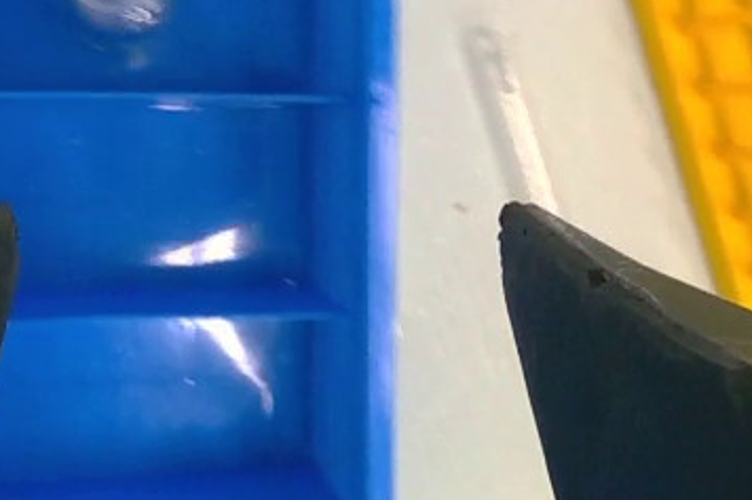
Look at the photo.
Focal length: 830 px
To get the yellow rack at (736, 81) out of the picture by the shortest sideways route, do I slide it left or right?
right
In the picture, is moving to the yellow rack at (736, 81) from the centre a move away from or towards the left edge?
away from
